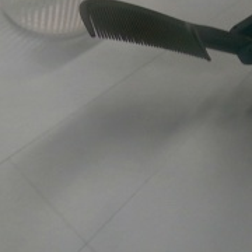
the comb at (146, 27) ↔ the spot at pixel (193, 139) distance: 5.1 inches
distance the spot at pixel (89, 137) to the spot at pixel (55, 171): 1.8 inches
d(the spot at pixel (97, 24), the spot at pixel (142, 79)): 5.6 inches
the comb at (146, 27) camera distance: 9.2 inches
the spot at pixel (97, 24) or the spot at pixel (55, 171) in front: The spot at pixel (97, 24)
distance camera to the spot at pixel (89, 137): 10.9 inches
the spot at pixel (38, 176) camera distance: 9.5 inches
